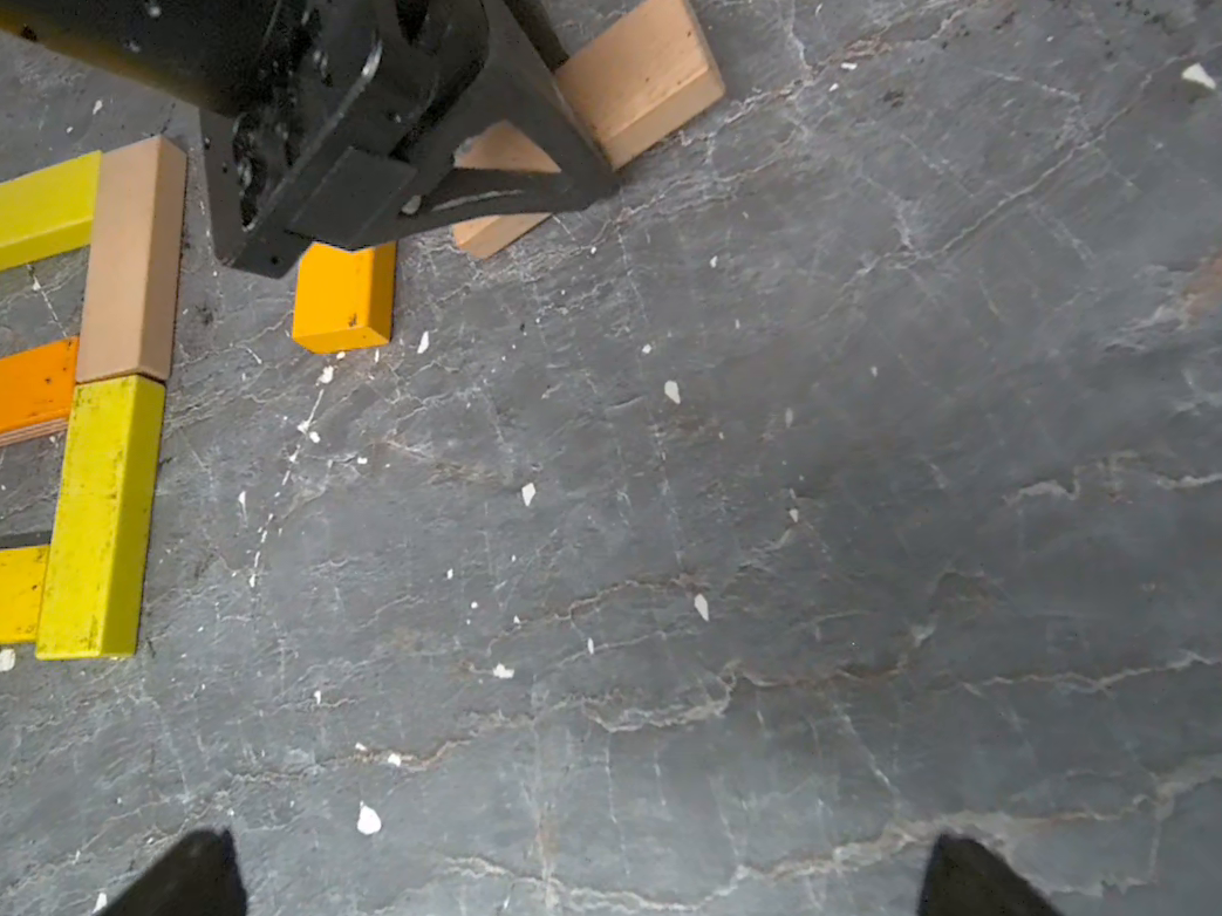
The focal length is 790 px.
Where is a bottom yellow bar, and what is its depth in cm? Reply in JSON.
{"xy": [97, 555], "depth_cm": 26.3}
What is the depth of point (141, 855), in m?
0.246
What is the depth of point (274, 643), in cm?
24.9
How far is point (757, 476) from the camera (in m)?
0.214
